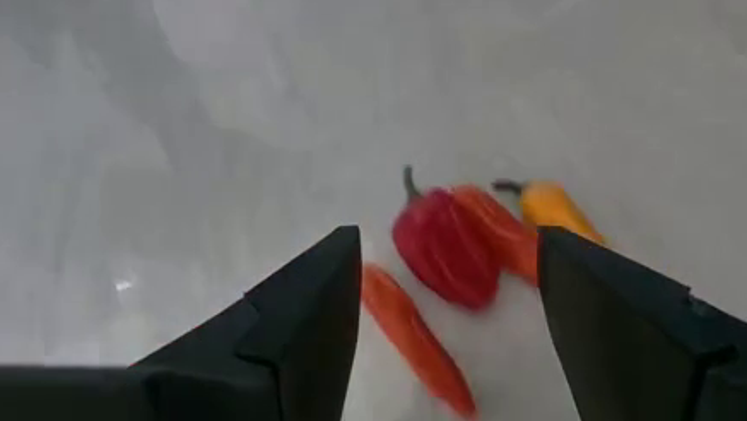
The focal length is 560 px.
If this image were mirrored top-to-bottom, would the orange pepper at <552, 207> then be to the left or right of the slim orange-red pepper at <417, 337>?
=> right
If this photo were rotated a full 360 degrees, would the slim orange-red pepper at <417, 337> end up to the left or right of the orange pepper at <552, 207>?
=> left
